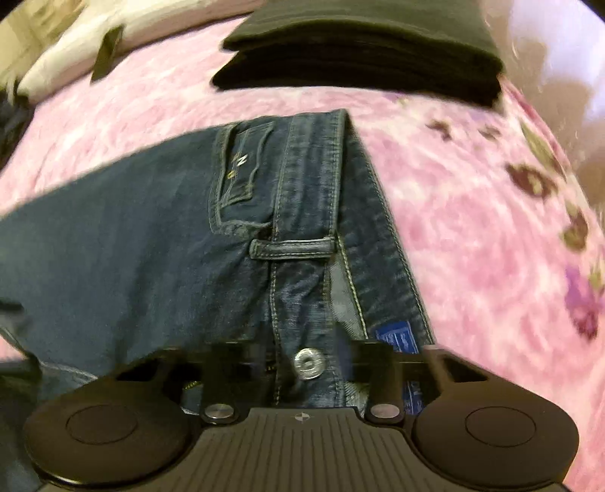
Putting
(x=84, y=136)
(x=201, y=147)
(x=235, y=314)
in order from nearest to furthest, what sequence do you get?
1. (x=235, y=314)
2. (x=201, y=147)
3. (x=84, y=136)

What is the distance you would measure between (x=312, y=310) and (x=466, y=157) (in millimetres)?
165

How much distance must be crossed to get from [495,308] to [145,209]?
0.254 m

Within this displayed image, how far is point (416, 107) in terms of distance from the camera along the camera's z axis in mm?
213

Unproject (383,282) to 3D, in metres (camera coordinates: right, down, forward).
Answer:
(0.042, 0.012, 0.151)

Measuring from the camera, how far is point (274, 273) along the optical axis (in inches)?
6.18

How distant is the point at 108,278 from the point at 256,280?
123 millimetres

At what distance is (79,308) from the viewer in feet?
0.548

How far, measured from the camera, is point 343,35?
209 mm

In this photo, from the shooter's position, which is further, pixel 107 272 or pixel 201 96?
pixel 201 96

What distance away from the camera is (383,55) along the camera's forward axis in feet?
0.706

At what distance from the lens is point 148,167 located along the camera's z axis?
209 mm

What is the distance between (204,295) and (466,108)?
27.8 cm

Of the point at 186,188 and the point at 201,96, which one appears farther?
the point at 201,96

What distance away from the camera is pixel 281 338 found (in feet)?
0.471

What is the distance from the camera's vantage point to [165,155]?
0.211 metres

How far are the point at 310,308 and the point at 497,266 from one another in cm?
11.8

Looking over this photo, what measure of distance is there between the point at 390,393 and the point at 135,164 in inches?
10.53

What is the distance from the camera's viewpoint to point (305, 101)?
22.8 cm

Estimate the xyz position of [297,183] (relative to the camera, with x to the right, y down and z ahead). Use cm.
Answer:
(-0.6, -5.0, 17.4)

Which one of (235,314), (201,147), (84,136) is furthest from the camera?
(84,136)

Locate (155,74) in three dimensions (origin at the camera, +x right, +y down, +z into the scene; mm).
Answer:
(-233, -286, 312)

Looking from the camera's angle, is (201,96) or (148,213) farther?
(201,96)
